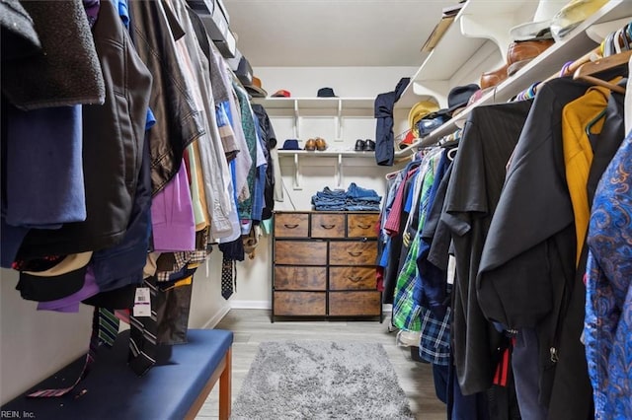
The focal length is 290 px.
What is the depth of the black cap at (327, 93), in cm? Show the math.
Endpoints: (316, 95), (336, 95)
Physical span: about 18.0 cm
Span in pixels = 336 - 316 = 20 px
Distance = focal length * physical span / span in pixels = 290 * 18.0 / 20 = 261.0 cm
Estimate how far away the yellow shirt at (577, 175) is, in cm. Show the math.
Endpoints: (606, 87), (576, 266)
Physical span: about 37.2 cm
Span in pixels = sqrt((606 - 576)^2 + (266 - 87)^2) = 181 px
Distance = focal length * physical span / span in pixels = 290 * 37.2 / 181 = 59.6 cm
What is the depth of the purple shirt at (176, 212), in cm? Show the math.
Endpoints: (182, 161), (187, 251)
Physical span: about 20.1 cm
Span in pixels = sqrt((187 - 182)^2 + (251 - 161)^2) = 90 px
Distance = focal length * physical span / span in pixels = 290 * 20.1 / 90 = 64.8 cm
